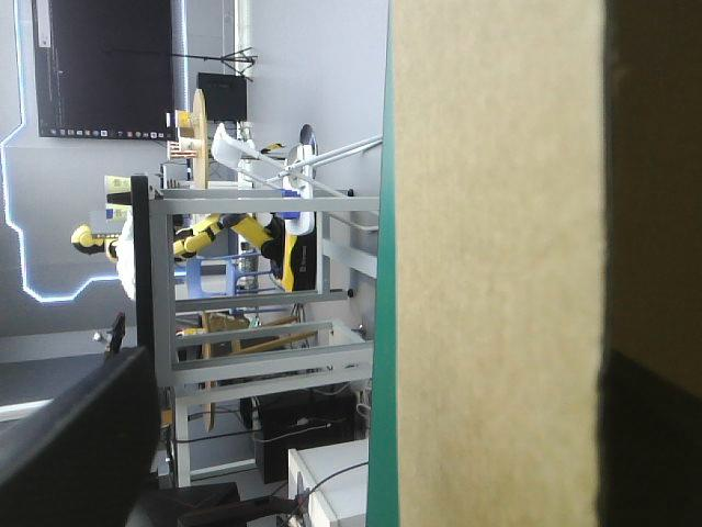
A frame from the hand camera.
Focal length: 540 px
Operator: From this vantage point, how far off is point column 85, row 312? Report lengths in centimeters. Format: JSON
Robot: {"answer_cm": 471.4}
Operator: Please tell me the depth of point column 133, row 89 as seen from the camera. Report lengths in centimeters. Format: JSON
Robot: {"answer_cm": 462.5}
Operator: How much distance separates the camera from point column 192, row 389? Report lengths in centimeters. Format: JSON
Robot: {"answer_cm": 183.9}
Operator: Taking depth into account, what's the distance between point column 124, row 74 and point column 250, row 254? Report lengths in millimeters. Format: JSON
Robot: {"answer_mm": 2037}
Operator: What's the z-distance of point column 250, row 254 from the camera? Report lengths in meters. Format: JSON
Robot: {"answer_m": 3.862}
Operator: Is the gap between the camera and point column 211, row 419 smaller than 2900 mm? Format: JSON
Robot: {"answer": true}
